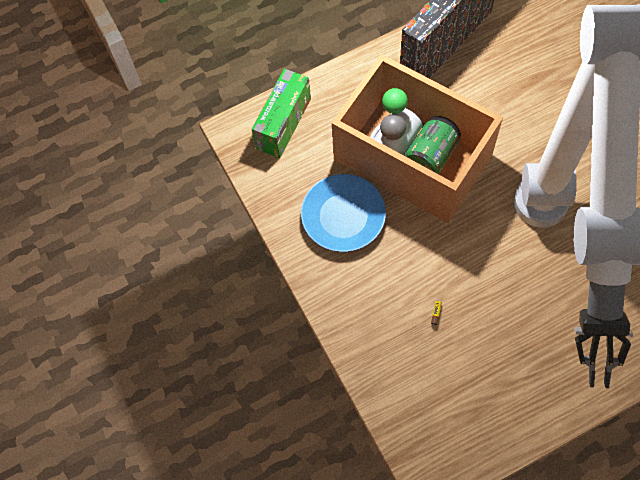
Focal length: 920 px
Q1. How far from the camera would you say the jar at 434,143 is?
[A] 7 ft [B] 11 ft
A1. [A] 7 ft

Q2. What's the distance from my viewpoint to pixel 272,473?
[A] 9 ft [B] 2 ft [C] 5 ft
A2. [A] 9 ft

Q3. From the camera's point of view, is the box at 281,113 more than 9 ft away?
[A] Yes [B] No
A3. [B] No

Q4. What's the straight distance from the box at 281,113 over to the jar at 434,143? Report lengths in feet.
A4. 1 ft.

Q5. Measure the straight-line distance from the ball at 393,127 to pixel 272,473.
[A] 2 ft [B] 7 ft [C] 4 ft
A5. [C] 4 ft

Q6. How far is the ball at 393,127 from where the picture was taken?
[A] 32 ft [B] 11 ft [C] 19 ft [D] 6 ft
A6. [D] 6 ft

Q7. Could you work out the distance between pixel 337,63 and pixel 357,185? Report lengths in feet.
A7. 1 ft.

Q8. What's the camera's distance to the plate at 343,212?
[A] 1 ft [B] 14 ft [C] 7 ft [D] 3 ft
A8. [C] 7 ft

